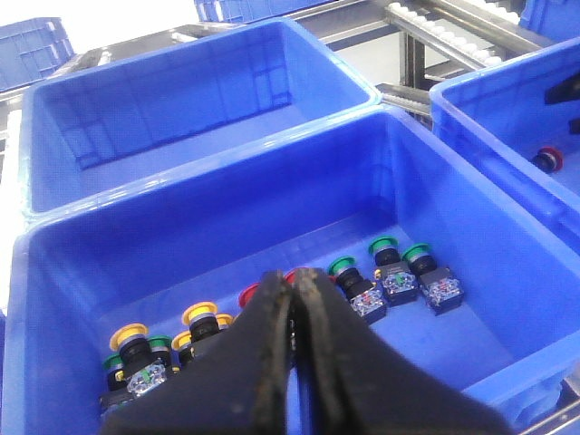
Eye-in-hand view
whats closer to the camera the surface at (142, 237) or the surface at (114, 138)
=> The surface at (142, 237).
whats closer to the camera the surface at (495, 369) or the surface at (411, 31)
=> The surface at (495, 369).
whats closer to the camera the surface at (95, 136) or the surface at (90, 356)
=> The surface at (90, 356).
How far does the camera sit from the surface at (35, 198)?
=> 19.5 in.
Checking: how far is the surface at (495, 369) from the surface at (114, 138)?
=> 25.6 in.
